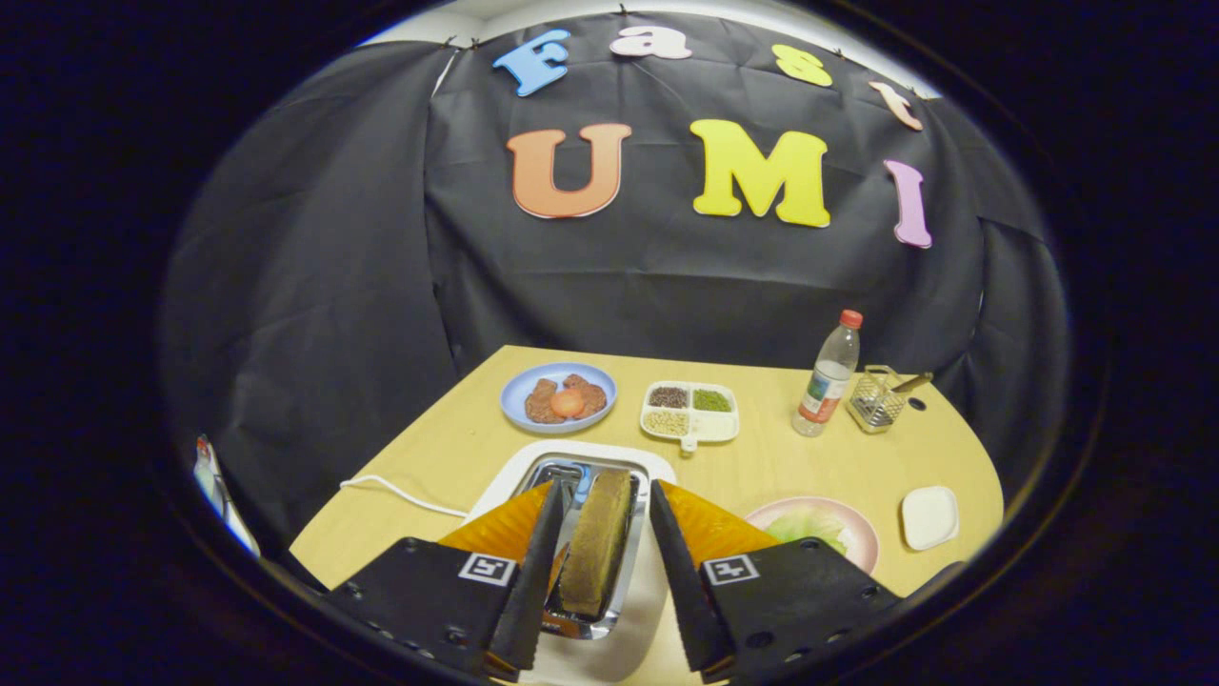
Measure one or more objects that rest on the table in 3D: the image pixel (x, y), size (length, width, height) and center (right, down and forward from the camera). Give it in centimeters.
white divided tray: [703, 426]; [15.3, 10.6, 1.6]; [12.4, 14.9, 44.3] cm

